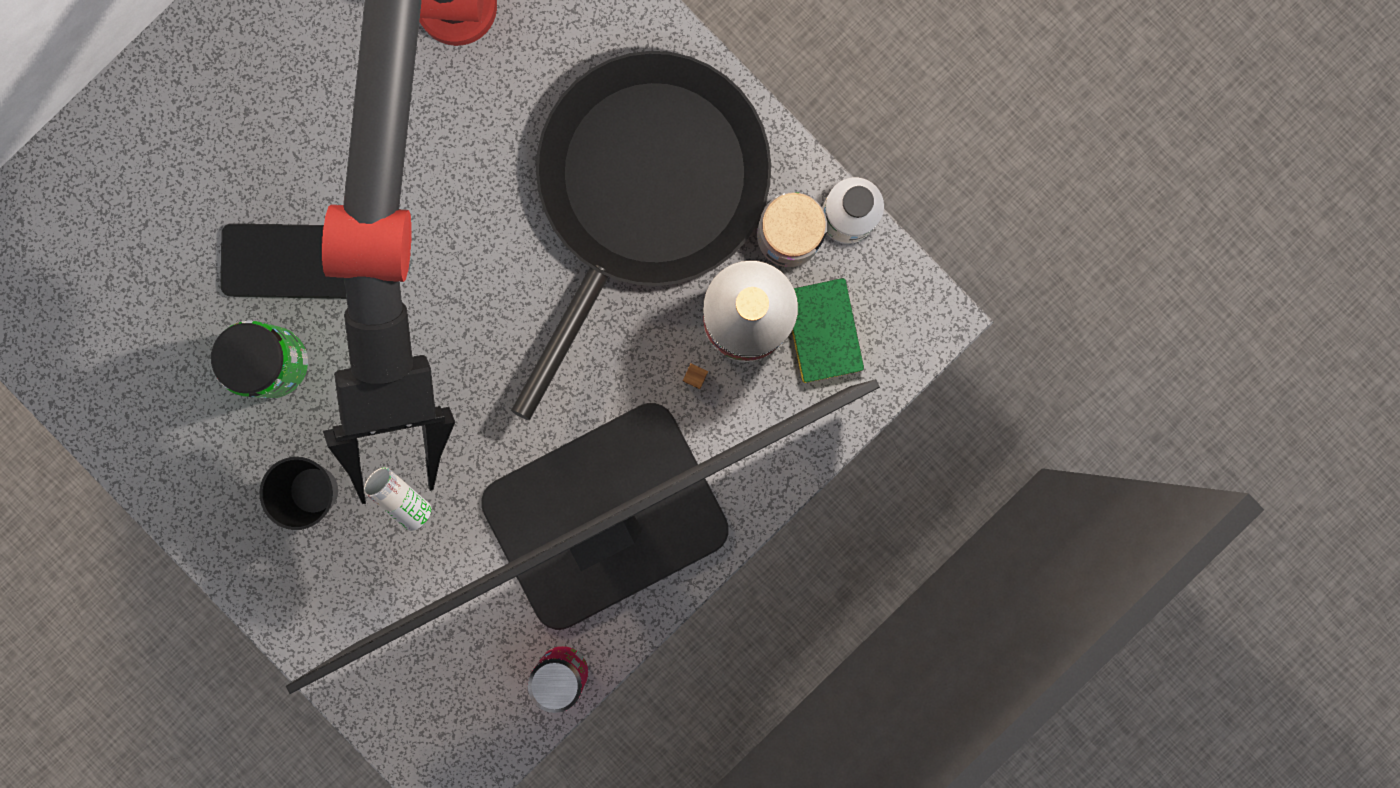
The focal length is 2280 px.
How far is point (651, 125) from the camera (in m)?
2.37
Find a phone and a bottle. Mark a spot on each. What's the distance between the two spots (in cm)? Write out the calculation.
Phone: pixel (275, 262), depth ≈ 236.1 cm
Bottle: pixel (852, 210), depth ≈ 220.6 cm
Gap across the image ≈ 58.7 cm
Depth gap = 236.1 − 220.6 = 15.5 cm
Distance = √(gap across the image² + depth gap²) = √(58.7² + 15.5²) = 60.7 cm
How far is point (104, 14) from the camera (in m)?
2.25
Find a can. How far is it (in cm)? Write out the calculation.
Position in the image: (558, 679)
Edges: (534, 667), (581, 691)
Apparent span = √((581 − 534)² + (691 − 667)²) = 53 px
True span ≈ 5.2 cm
Distance = focal length × true span ÷ apparent span = 2280 × 5.2 ÷ 53 = 223.7 cm
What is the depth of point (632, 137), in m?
2.37
